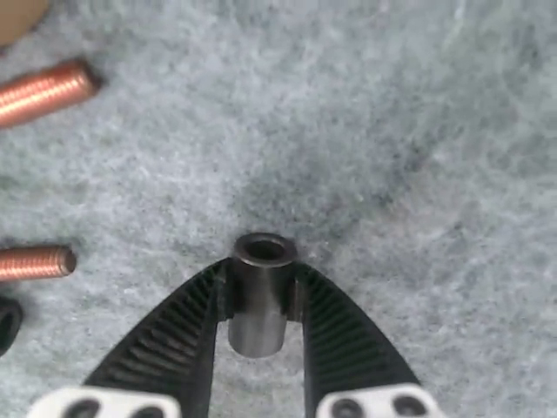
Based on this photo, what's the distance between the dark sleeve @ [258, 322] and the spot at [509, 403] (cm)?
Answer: 10.7
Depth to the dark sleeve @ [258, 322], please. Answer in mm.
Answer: 115
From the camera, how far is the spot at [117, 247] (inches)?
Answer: 4.8
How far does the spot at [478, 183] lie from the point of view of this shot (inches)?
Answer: 4.4
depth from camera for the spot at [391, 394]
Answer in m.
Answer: 0.078
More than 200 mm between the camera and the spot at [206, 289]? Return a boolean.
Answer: false
